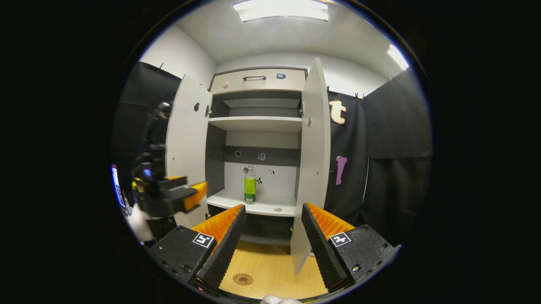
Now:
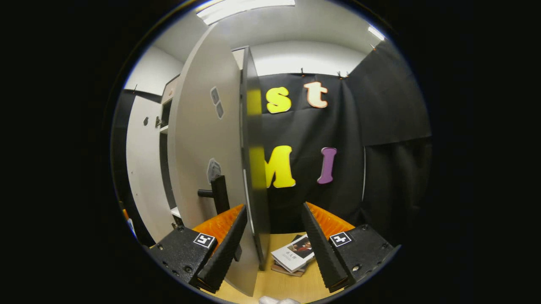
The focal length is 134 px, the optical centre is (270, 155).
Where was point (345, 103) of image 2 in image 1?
[358, 121]
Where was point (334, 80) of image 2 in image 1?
[352, 100]
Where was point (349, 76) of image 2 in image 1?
[364, 98]
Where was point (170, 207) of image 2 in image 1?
[208, 196]
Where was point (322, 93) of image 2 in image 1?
[342, 111]
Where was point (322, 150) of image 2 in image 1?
[337, 158]
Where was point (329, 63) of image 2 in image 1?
[349, 83]
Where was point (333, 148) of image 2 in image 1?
[345, 158]
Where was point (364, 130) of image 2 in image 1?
[370, 145]
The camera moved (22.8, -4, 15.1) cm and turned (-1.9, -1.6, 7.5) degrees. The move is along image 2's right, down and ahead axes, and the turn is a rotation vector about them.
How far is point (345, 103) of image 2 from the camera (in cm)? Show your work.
In image 1: (358, 121)
Lens distortion: too large to triangulate
Estimated depth ≈ 84.9 cm
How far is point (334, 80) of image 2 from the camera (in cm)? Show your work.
In image 1: (352, 100)
Lens distortion: too large to triangulate
Estimated depth ≈ 87.6 cm
